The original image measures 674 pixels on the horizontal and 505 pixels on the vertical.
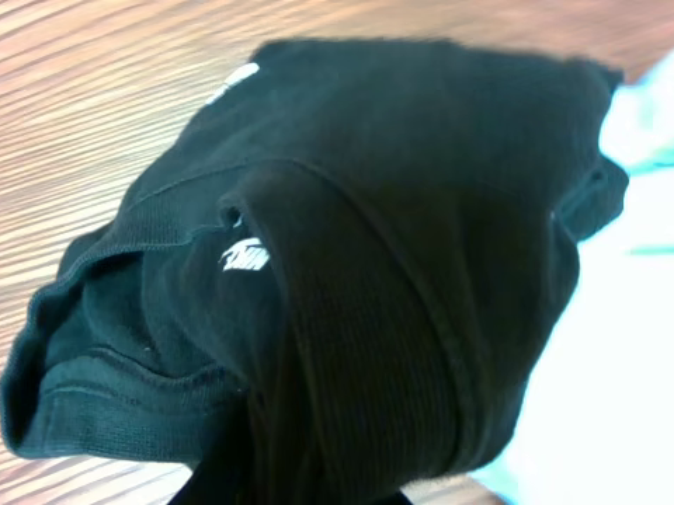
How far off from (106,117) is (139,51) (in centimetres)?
3.9

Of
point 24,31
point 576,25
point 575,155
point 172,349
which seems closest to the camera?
point 172,349

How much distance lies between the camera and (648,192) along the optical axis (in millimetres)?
197

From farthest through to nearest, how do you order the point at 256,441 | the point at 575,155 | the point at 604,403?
the point at 604,403 > the point at 575,155 > the point at 256,441

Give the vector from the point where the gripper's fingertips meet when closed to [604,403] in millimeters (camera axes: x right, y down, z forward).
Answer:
(119, 28, 104)

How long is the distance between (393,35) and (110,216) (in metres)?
0.17

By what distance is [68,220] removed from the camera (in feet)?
0.73

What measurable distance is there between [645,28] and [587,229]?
0.14 m

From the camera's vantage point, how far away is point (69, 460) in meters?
0.23

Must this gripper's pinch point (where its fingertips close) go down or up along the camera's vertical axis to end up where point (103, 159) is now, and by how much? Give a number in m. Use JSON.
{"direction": "up", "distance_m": 0.083}

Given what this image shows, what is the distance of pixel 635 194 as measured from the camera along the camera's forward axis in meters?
0.20

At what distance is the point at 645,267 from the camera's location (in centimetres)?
20.1

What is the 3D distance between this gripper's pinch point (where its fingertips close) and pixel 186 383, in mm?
44

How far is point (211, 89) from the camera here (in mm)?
230

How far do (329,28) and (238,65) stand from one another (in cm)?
5.1

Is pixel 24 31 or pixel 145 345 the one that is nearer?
pixel 145 345

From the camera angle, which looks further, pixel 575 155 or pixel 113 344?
pixel 575 155

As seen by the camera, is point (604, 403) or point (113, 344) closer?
point (113, 344)

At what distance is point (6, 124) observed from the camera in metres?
0.22

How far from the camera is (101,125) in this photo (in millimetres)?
225

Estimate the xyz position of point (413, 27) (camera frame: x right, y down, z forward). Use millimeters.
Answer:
(39, -117, 239)

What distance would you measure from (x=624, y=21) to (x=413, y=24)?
0.355 ft

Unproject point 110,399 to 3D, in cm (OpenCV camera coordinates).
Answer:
(-7.0, 4.5, 13.4)

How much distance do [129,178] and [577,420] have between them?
0.23 meters

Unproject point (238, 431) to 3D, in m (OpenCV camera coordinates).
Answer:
(-0.016, 0.029, 0.072)

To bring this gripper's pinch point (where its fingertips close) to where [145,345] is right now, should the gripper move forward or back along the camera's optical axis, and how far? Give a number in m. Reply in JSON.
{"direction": "forward", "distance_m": 0.038}

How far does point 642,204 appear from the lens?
198 millimetres
